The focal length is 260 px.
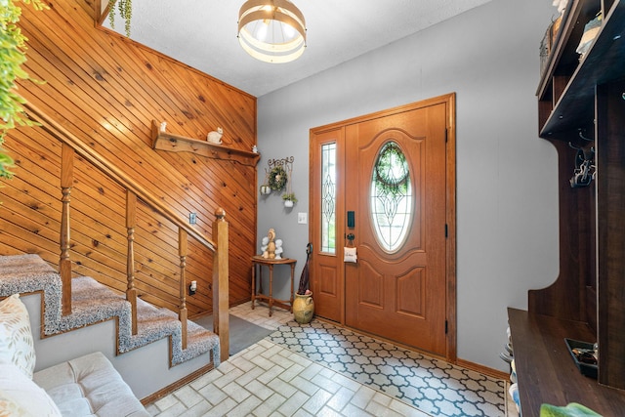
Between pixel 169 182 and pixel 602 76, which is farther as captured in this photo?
pixel 169 182

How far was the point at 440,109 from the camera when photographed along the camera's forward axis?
2320 mm

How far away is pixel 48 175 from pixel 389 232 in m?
3.03

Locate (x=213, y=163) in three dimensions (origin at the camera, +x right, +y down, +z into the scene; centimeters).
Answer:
(-127, -57, 334)

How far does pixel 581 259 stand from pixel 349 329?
203 centimetres

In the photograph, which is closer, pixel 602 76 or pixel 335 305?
pixel 602 76

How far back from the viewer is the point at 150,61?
2.81 m

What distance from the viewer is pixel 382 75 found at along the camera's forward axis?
2.67m

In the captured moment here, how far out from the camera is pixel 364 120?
2.77 m

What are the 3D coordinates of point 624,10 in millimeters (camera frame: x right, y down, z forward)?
(835, -531, 701)

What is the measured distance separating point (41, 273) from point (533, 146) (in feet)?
10.7

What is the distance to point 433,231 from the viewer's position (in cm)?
236

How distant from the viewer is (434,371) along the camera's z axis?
212 centimetres

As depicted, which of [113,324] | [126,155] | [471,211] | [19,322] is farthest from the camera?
[126,155]

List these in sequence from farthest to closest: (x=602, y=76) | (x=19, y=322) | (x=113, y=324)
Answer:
(x=113, y=324)
(x=19, y=322)
(x=602, y=76)

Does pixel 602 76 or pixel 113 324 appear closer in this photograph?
pixel 602 76

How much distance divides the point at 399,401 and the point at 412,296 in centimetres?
90

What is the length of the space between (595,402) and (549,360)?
0.27 meters

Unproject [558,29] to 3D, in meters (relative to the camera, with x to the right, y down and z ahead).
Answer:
(1.21, -0.88, 1.29)

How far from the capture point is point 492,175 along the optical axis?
2094 mm

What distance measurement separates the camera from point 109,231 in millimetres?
2492

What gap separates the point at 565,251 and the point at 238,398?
95.7 inches

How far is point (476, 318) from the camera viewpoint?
2.14m
